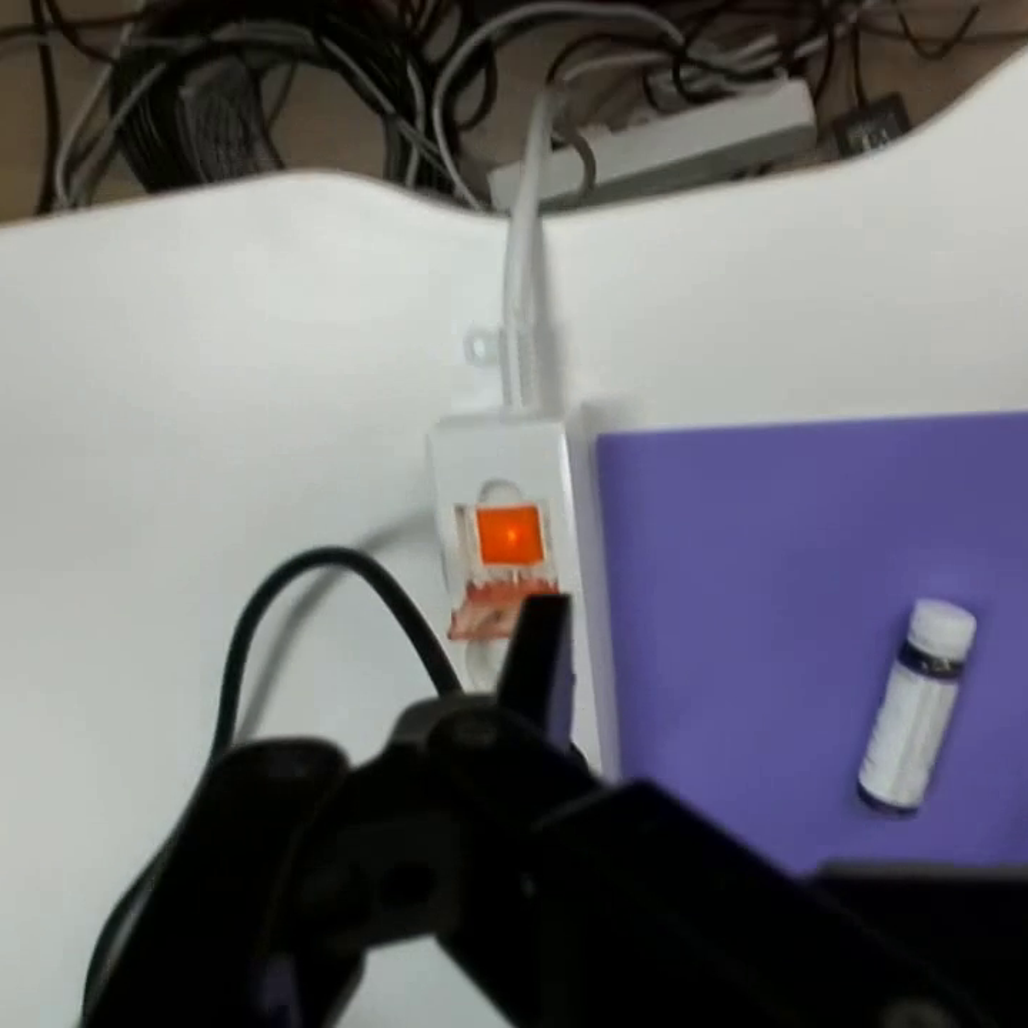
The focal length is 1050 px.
What's the actual width across the small white bottle? Round it. 3 cm.
How big is the small white bottle along its longest side? Round it. 8 cm.
From this vantage point, how far off is the small white bottle? Round it. 38 cm.
